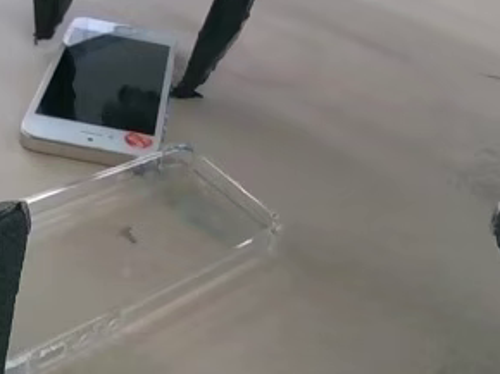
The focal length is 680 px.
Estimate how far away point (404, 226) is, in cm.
25.8
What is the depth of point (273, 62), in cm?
34.6
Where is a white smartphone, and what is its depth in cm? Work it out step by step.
Pixel: (100, 100)
Endpoints: (44, 80), (166, 105)
Span in pixels = sqrt((166 - 44)**2 + (105 - 80)**2) = 125 px
Physical span ~ 5.0 cm
Distance from the camera = focal length * physical span / span in pixels = 680 * 5.0 / 125 = 27.2 cm
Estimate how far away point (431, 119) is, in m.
0.334
